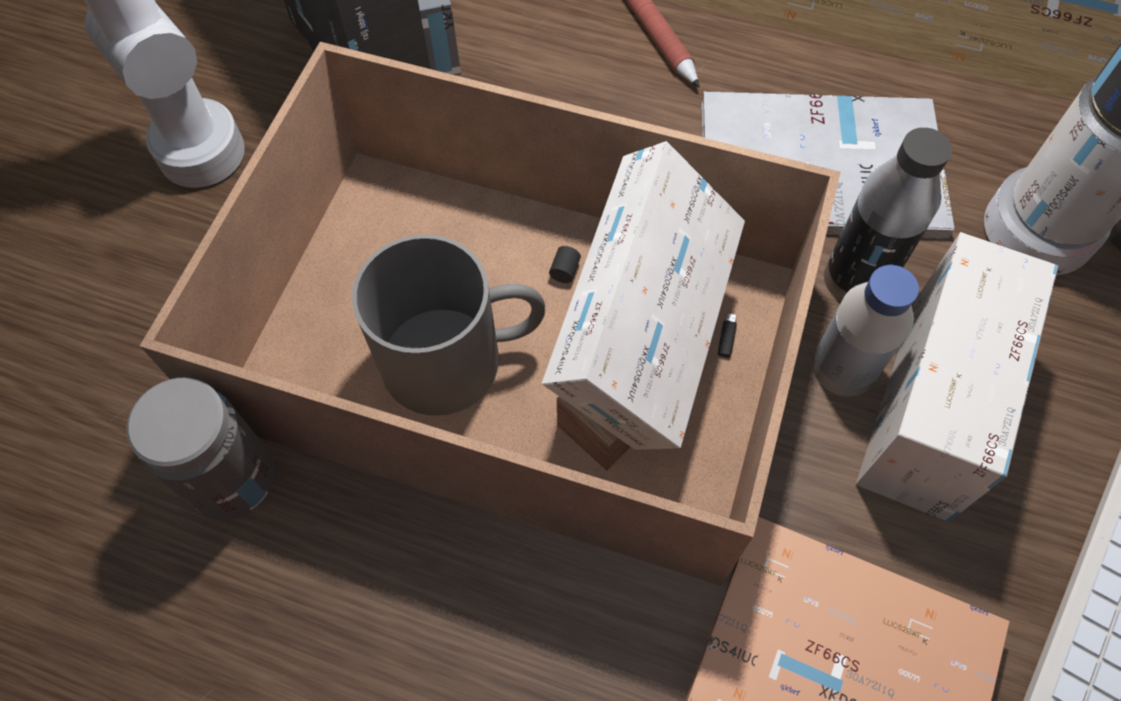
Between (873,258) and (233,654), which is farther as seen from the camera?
(873,258)

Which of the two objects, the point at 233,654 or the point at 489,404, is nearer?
the point at 233,654

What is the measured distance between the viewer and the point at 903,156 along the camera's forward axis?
1.911 feet

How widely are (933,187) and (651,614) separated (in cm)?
33.0

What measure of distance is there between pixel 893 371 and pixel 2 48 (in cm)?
81.2

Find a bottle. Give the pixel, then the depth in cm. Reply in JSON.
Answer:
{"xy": [866, 331], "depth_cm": 60.2}

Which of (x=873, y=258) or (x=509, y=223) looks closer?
(x=873, y=258)

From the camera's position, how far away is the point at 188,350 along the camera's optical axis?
610mm

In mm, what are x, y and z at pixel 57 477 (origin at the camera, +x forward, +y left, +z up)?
(655, 353, -89)

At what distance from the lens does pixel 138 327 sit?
2.324 feet

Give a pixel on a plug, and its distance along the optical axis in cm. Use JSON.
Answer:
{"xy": [727, 336], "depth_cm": 69.1}

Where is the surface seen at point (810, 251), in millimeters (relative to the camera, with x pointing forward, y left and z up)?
(603, -162, 64)

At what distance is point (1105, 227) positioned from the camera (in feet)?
2.20

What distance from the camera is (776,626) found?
58.3 centimetres

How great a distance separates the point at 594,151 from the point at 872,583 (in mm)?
350

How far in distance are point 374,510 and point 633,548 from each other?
18.1 cm

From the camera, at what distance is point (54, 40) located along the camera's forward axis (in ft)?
2.76

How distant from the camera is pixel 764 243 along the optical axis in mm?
706

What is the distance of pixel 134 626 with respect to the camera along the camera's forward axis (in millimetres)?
609
